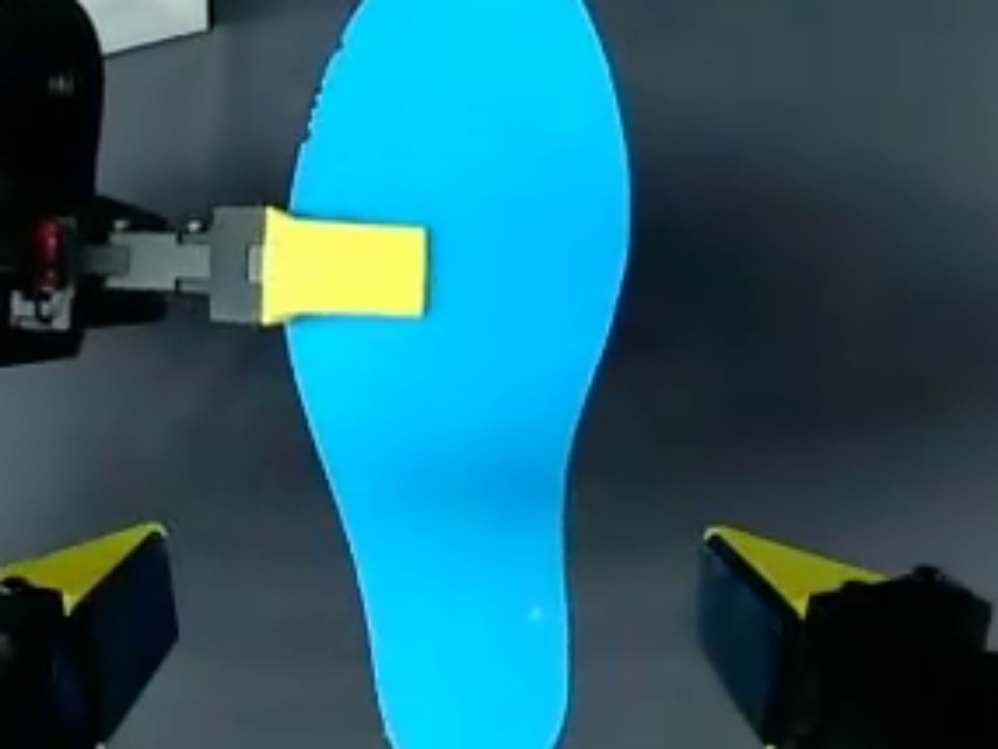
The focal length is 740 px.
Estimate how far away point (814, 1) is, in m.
0.485
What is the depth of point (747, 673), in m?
0.086
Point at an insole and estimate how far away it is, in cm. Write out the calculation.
Position in the image: (467, 103)
Edge pixels: (291, 356), (596, 363)
Apparent size = sqrt((596 - 291)^2 + (363 - 356)^2) = 305 px
True size: about 7.8 cm
Distance from the camera = focal length * true size / apparent size = 740 * 7.8 / 305 = 18.9 cm
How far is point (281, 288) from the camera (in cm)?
16.5
